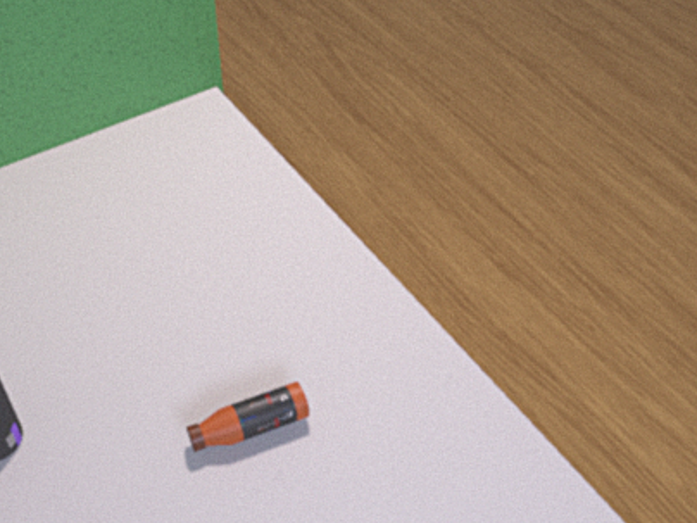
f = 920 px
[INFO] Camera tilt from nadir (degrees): 43°
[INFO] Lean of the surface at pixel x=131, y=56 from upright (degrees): 0°
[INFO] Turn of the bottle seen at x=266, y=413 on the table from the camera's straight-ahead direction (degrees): 63°
